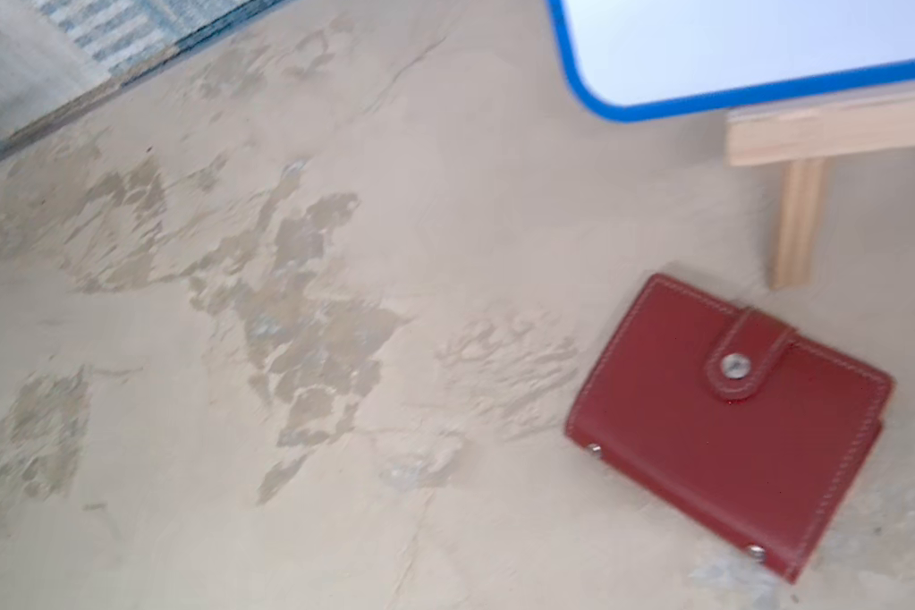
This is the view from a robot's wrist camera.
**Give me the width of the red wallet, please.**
10.5 cm or so.

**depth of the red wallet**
It's roughly 23.9 cm from the lens.

